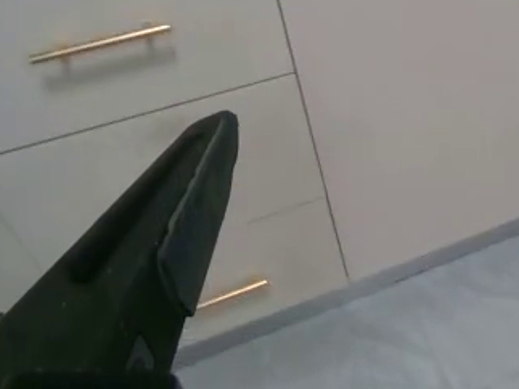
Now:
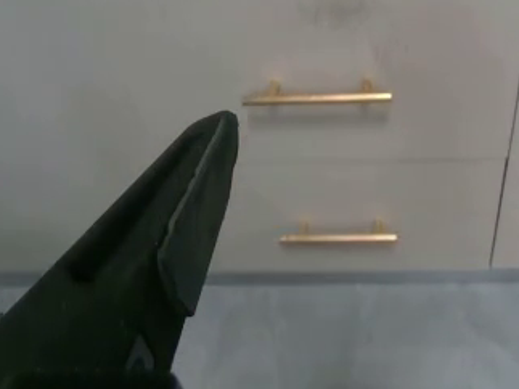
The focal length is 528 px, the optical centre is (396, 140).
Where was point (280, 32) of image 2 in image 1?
[132, 158]
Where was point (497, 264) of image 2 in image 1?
[354, 276]
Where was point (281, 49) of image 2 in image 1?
[136, 169]
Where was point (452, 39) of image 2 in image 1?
[256, 127]
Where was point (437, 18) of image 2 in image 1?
[241, 117]
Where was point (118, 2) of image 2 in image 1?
out of view
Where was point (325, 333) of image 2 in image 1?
out of view
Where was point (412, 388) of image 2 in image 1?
out of view
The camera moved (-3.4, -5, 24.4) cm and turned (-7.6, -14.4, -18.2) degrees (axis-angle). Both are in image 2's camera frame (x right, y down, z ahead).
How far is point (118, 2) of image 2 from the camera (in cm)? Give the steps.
Same point in image 1: out of view, so can't triangulate
Depth ≈ 47.1 cm
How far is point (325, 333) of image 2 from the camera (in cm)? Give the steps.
Same point in image 1: out of view, so can't triangulate
Depth ≈ 80.2 cm
